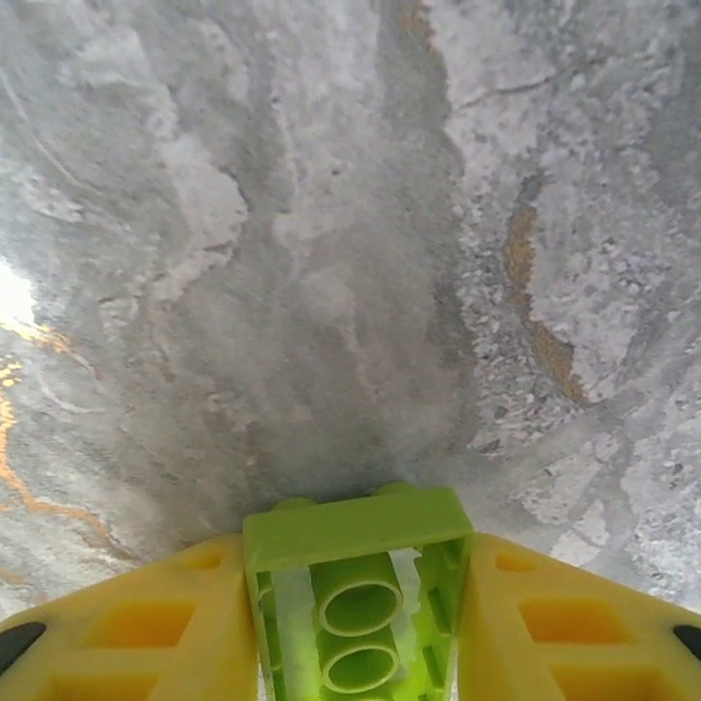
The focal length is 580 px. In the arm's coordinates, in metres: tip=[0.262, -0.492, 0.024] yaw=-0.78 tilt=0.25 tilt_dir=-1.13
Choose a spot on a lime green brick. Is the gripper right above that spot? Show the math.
Lime green brick: pixel (358, 562)
Spot straight below the gripper: (355, 566)
Gap right in the picture ≈ -0.001 m
Gap up in the picture ≈ 0.009 m
Picture right, in the arm's axes = (cos(yaw), sin(yaw)) = (cos(-0.78), sin(-0.78)) = (0.711, -0.703)
Picture up, in the arm's axes = (-sin(yaw), cos(yaw)) = (0.703, 0.711)
Move = gap right × picture right + gap up × picture up = -0.001 × (0.711, -0.703) + 0.009 × (0.703, 0.711) = (0.006, 0.007) m
Goal = tip + move = (0.262, -0.492) + (0.006, 0.007) = (0.268, -0.485) m
Length of the move = √(0.006² + 0.007²) = 0.009 m
Lined up (within 0.02 m)? 0.009 < 0.02, so yes
